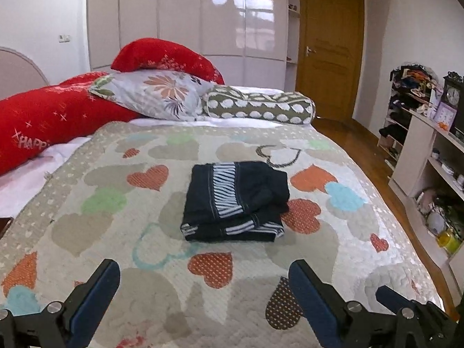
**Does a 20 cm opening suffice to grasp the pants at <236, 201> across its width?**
Yes.

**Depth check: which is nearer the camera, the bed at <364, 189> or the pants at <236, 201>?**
The pants.

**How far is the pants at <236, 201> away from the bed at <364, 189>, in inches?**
12.6 in.

